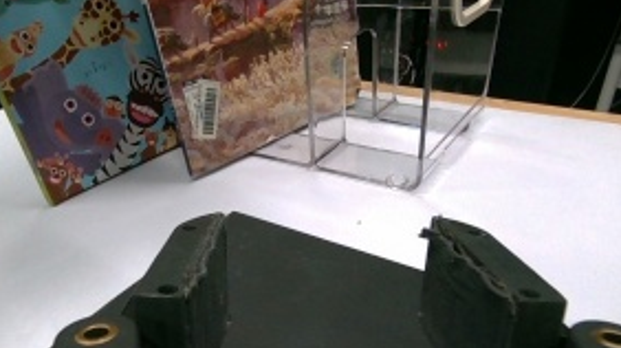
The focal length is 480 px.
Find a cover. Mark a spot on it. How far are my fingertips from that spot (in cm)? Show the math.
Where the fingertips would meet: pixel (325, 265), depth ~ 11.2 cm
Cover: pixel (227, 16), depth ~ 32.9 cm
Forward = object depth - fingertip depth = 32.9 - 11.2 = 21.7 cm
Right of the fingertips ~ -5.0 cm
Down from the fingertips ~ -15.9 cm
Total distance = sqrt(forward**2 + right**2 + down**2) = sqrt(21.7**2 + (-5.0)**2 + (-15.9)**2) = 27.4 cm
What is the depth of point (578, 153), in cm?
33.6
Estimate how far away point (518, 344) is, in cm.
7.4
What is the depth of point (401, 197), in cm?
30.7
